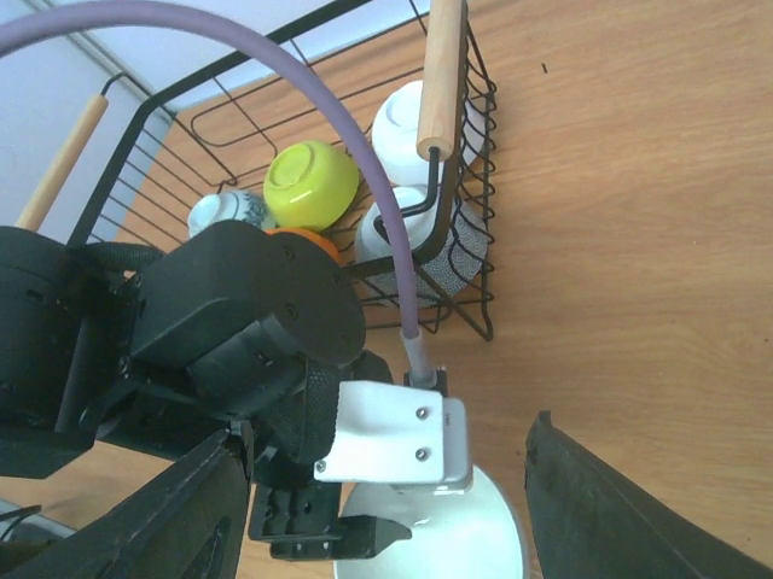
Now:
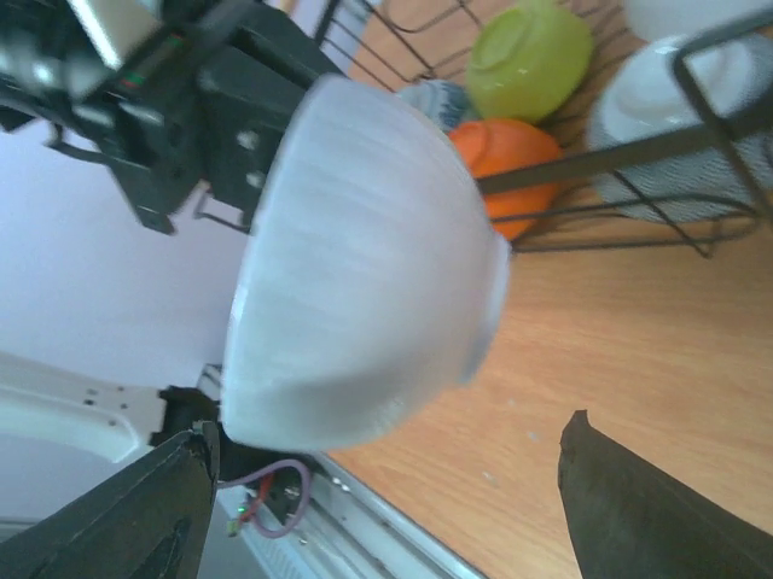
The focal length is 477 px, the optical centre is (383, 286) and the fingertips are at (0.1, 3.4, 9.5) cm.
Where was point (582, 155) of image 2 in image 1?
[351, 263]
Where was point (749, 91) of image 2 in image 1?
[428, 234]
